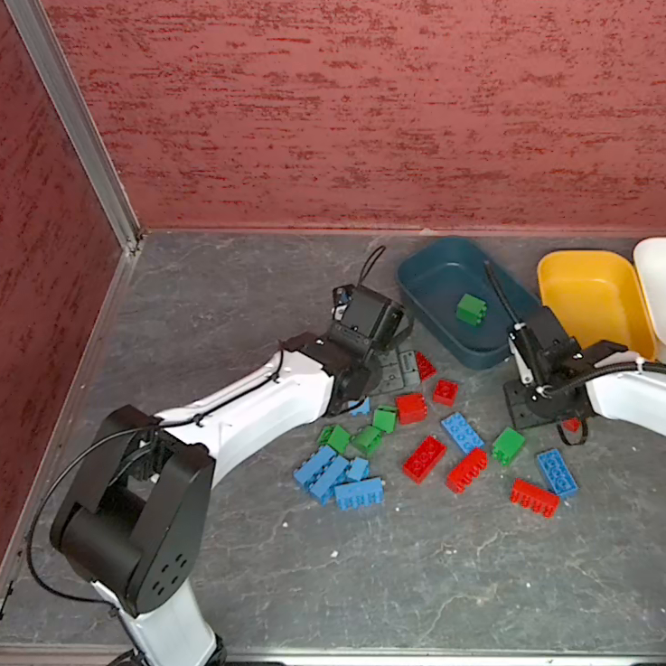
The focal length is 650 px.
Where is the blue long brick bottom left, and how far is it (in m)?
(351, 495), 0.890 m
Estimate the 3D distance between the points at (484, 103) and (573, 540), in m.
0.666
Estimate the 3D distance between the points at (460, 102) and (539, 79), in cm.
12.7
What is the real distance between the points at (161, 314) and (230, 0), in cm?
52.2
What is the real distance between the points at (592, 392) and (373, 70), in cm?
59.6
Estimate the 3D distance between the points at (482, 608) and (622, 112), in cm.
77.2
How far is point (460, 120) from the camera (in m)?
1.063
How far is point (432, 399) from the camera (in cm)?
100.9
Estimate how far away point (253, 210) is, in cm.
124.3
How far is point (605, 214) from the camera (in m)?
1.235
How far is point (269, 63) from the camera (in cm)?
99.0
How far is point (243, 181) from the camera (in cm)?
118.5
